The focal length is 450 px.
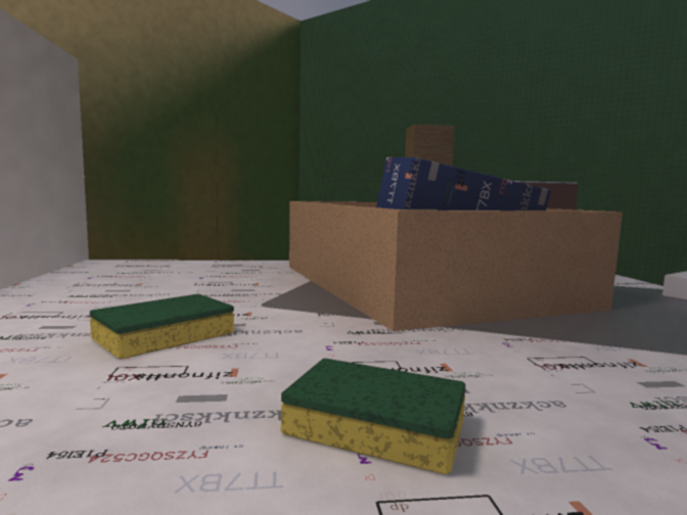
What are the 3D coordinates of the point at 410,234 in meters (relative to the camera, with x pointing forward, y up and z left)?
(0.439, 0.023, -0.065)

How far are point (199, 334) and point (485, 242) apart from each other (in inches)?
11.79

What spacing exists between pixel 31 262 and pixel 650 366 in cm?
77.6

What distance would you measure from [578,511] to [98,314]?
1.217 ft

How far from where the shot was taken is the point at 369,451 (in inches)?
9.12

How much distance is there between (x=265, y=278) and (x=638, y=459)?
55.0 cm

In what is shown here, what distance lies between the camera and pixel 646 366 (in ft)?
1.23

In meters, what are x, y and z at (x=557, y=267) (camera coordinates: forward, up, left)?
(0.516, -0.011, -0.243)

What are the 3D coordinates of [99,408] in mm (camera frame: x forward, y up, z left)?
(275, -94, 152)

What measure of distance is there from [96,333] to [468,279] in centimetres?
36.0

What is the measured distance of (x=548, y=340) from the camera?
0.43 metres

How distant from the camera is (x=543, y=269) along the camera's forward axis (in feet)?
1.67

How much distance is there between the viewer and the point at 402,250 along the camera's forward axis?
1.438ft

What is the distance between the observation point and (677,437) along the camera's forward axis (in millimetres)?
264

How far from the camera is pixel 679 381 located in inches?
13.62

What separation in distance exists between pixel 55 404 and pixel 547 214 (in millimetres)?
483

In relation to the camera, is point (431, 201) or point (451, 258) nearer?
point (451, 258)

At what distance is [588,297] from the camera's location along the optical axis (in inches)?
21.29

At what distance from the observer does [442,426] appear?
0.713ft
